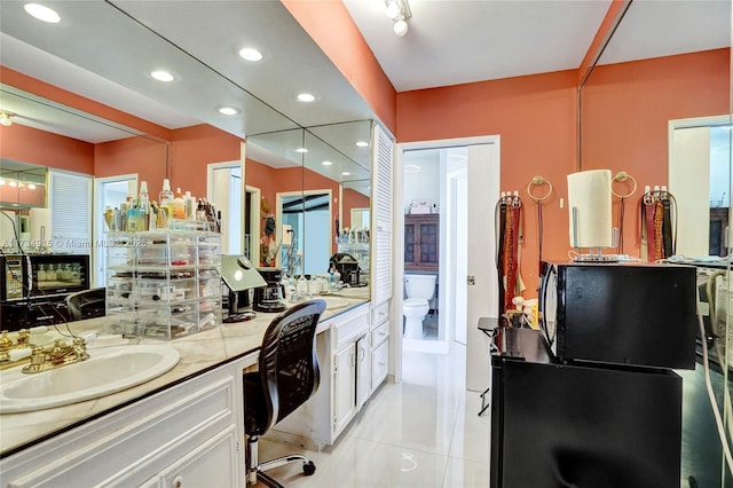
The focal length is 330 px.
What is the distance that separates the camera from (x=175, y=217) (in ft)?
5.42

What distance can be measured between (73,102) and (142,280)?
0.75 metres

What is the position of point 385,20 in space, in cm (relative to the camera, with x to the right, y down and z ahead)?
(12, -142, 212)

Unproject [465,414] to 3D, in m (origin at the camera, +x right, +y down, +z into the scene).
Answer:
(0.75, 1.28, 2.51)

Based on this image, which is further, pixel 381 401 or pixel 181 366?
pixel 381 401

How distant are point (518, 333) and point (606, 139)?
5.37ft

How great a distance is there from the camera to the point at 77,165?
131 cm

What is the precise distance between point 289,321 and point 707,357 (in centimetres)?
153

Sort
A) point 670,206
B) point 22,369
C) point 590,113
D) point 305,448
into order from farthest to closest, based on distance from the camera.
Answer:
1. point 590,113
2. point 305,448
3. point 670,206
4. point 22,369

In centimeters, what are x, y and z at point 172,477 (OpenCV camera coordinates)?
(-58, 70, 99)

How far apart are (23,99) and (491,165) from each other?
2.87 meters

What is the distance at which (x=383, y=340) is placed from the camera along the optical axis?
9.49 feet

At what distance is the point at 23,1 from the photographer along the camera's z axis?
114 centimetres

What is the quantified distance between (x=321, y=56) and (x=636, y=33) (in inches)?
68.4

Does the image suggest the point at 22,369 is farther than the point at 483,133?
No

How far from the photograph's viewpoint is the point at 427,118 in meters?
3.03

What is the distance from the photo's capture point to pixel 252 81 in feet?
6.45

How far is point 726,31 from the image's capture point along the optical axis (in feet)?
3.84

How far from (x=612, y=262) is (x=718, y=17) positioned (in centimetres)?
102

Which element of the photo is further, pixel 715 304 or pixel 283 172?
pixel 283 172

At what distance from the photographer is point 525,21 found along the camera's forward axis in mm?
2148

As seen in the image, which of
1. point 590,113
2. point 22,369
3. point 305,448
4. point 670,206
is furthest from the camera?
point 590,113

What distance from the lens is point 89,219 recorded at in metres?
1.34
